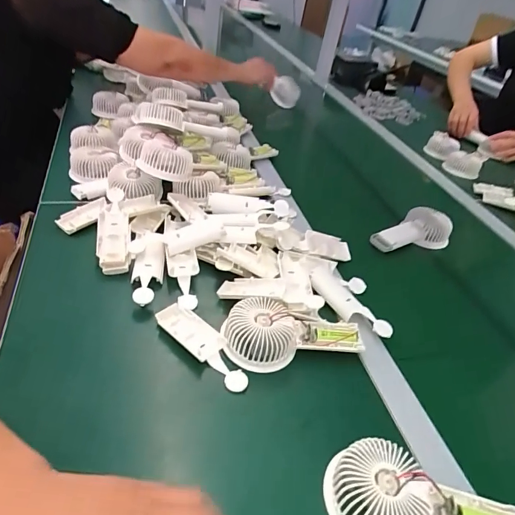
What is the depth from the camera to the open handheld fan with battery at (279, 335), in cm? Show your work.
Opposite edges: (224, 353), (353, 323)
Real span across the line of sight ≈ 15.4 cm
Span in pixels = √((353 - 224)² + (353 - 323)²) = 132 px
Focal length ≈ 390 px
Depth = focal length × real span / span in pixels = 390 × 15.4 / 132 = 45.5 cm
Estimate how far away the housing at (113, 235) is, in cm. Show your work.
Opposite edges: (111, 203), (114, 275)
Real span across the line of sight ≈ 9.9 cm
Span in pixels = √((114 - 111)² + (275 - 203)²) = 72 px
Depth = focal length × real span / span in pixels = 390 × 9.9 / 72 = 53.6 cm
